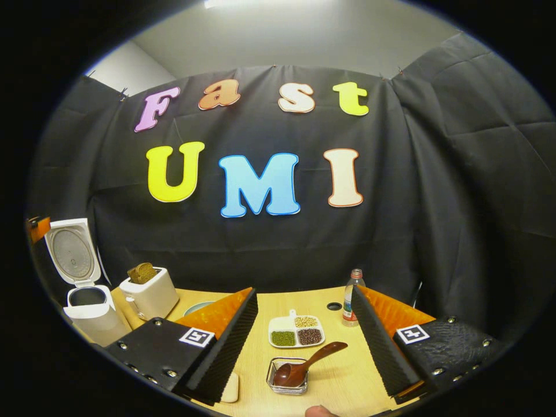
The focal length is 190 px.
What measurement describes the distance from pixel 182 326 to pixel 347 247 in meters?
0.85

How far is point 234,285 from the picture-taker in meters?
0.82

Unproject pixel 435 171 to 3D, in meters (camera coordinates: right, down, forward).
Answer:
(0.709, -0.199, 0.613)

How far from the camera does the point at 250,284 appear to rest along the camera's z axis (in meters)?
0.82

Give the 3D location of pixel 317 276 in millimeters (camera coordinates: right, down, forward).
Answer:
(181, 367, 817)

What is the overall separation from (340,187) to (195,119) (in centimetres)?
83.9

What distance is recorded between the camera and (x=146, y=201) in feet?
2.58

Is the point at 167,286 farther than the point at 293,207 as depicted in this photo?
No

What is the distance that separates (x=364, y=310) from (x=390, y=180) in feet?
2.87

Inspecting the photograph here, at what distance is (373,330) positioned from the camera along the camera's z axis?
3.02 inches

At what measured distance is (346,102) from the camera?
83.9 cm

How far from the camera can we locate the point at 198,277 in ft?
2.67

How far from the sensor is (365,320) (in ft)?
0.31

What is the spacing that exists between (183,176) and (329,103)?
85.8 cm

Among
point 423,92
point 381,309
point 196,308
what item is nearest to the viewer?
point 381,309

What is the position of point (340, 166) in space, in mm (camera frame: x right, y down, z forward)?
(287, -225, 819)

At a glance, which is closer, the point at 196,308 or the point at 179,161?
the point at 196,308

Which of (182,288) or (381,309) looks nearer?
(381,309)

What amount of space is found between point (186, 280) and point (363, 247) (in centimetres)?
91.5

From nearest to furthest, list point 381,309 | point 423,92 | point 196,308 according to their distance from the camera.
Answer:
point 381,309 → point 196,308 → point 423,92

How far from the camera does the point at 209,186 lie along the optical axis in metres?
0.81

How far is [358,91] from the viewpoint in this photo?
846mm

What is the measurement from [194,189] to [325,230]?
642 mm
